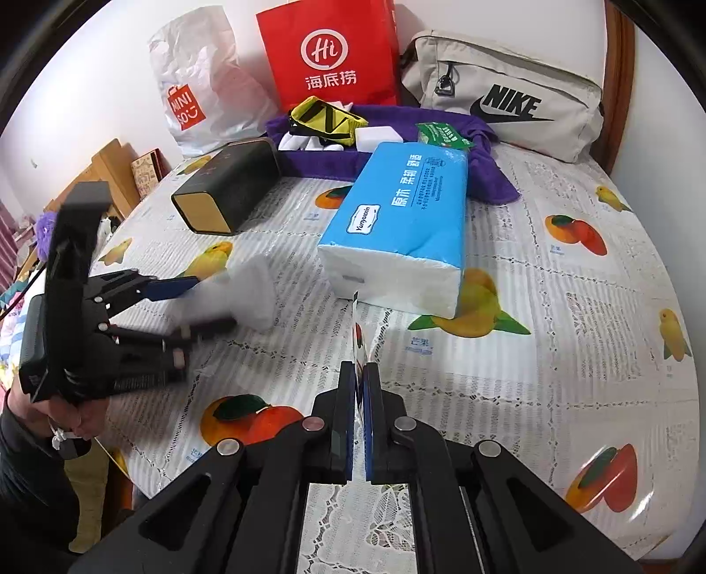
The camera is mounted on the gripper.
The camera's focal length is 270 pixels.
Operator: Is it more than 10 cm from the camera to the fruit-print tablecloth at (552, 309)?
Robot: yes
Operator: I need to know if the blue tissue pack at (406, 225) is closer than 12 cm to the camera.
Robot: no
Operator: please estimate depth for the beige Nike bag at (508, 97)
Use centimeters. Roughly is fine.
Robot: 28 cm
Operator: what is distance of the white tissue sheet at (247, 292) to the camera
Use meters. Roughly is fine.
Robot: 0.22 m
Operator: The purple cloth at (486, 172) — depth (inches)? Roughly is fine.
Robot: 9 in
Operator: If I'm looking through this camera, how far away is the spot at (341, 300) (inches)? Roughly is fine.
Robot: 8 in
